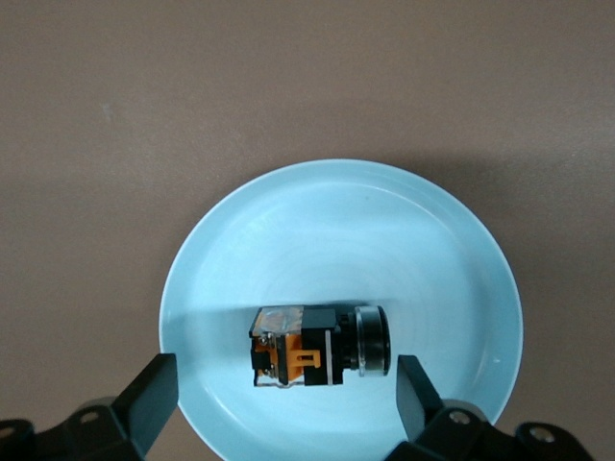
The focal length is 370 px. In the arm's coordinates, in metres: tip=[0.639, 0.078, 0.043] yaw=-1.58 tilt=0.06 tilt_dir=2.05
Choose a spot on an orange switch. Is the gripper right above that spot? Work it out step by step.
Orange switch: pixel (319, 347)
Spot straight below the gripper: (289, 363)
Gap right in the image ≈ 0.014 m
Gap up in the image ≈ 0.008 m
Image right, in the arm's axes = (cos(yaw), sin(yaw)) = (cos(-1.58), sin(-1.58)) = (-0.009, -1.000)
Image up, in the arm's axes = (-sin(yaw), cos(yaw)) = (1.000, -0.009)
Move = gap right × image right + gap up × image up = 0.014 × (-0.009, -1.000) + 0.008 × (1.000, -0.009) = (0.008, -0.014) m
Goal = tip + move = (0.639, 0.078) + (0.008, -0.014) = (0.647, 0.064) m
Length of the move = √(0.008² + (-0.014)²) = 0.016 m
Lined up (within 0.02 m)? 0.016 < 0.02, so yes
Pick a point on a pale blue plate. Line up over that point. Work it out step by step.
Pale blue plate: pixel (336, 231)
Spot straight below the gripper: (289, 363)
Gap right in the image ≈ 0.023 m
Gap up in the image ≈ 0.059 m
Image right, in the arm's axes = (cos(yaw), sin(yaw)) = (cos(-1.58), sin(-1.58)) = (-0.009, -1.000)
Image up, in the arm's axes = (-sin(yaw), cos(yaw)) = (1.000, -0.009)
Move = gap right × image right + gap up × image up = 0.023 × (-0.009, -1.000) + 0.059 × (1.000, -0.009) = (0.059, -0.024) m
Goal = tip + move = (0.639, 0.078) + (0.059, -0.024) = (0.698, 0.054) m
Length of the move = √(0.059² + (-0.024)²) = 0.064 m
Lined up before moving (within 0.02 m)? 0.064 ≥ 0.02, so no
